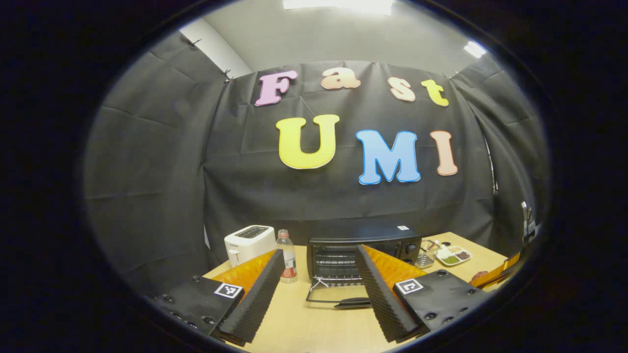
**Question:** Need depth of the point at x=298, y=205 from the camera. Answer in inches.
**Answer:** Roughly 32.3 inches.

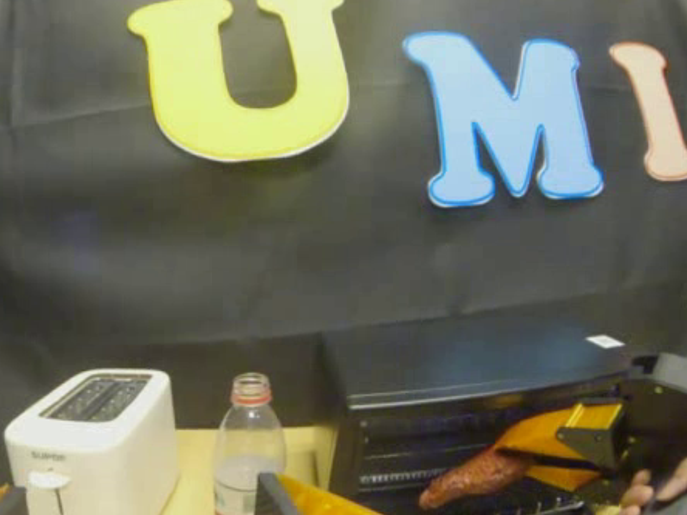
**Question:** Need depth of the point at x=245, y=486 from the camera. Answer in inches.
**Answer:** Roughly 15.2 inches.

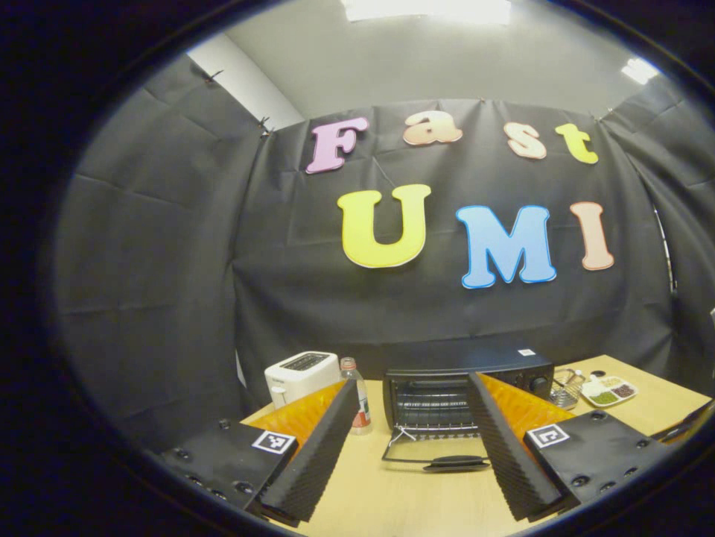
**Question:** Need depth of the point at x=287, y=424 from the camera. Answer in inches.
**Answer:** Roughly 3.4 inches.

